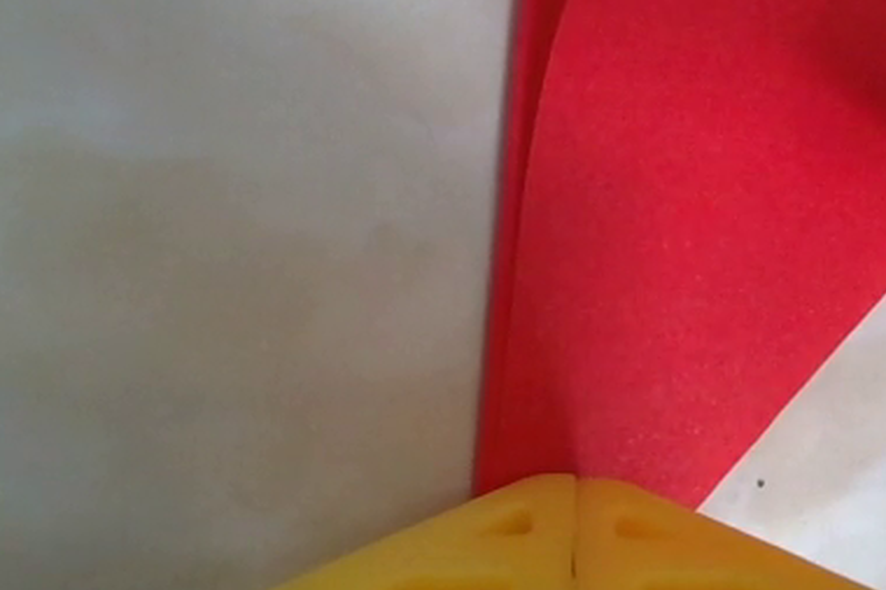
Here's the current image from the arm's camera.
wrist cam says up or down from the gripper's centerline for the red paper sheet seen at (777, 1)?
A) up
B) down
A) up
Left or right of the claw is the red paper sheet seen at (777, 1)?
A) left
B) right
B) right
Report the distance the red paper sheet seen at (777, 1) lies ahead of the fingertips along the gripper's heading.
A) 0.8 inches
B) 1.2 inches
A) 0.8 inches
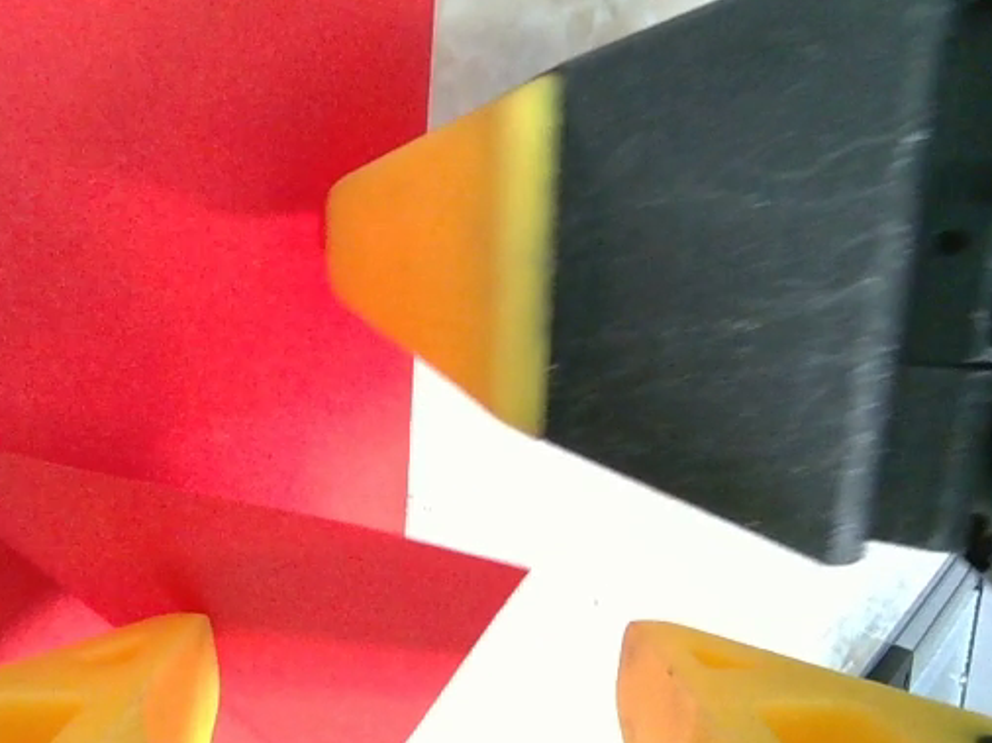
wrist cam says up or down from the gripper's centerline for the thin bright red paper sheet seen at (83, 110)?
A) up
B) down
A) up
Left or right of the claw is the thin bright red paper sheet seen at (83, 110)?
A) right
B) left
B) left
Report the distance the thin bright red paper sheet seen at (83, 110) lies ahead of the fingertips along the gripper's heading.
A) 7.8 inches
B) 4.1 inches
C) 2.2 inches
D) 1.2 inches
D) 1.2 inches
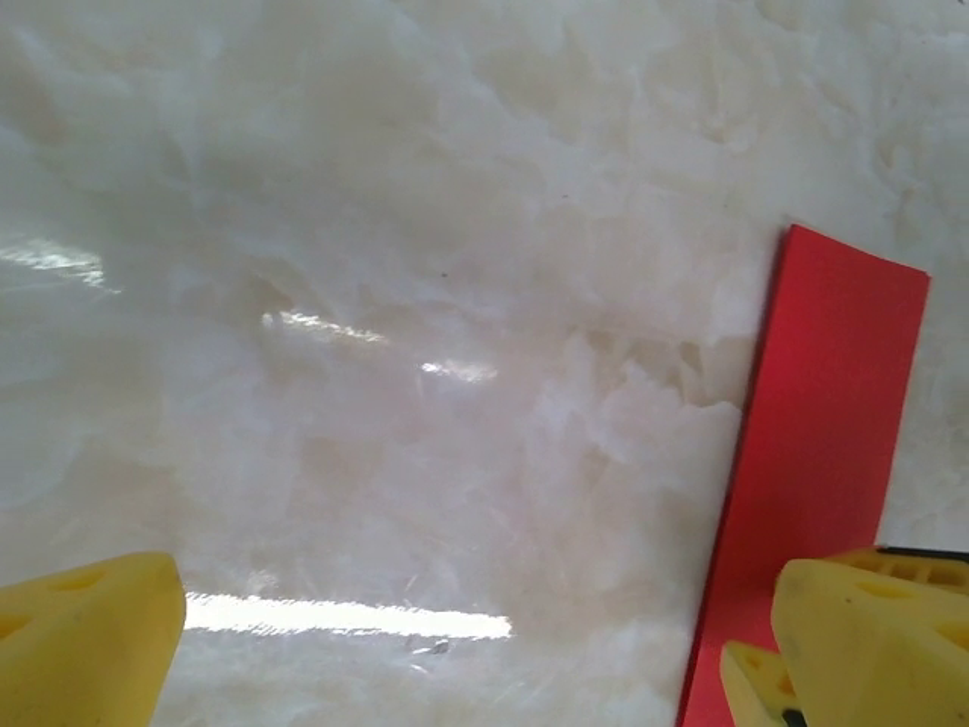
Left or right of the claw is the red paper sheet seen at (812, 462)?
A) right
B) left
A) right
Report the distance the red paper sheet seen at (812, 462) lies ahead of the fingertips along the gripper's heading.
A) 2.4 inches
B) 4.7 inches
B) 4.7 inches
